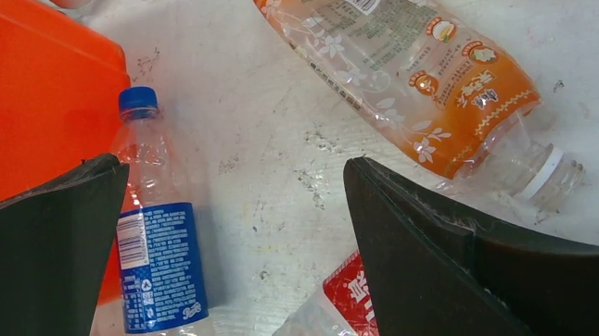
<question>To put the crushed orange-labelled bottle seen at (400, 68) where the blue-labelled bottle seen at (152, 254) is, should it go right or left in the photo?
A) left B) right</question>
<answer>A</answer>
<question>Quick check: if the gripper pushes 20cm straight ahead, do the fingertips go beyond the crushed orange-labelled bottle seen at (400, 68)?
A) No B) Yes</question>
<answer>B</answer>
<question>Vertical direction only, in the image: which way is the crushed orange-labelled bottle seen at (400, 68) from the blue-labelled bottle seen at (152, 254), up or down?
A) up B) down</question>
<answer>A</answer>
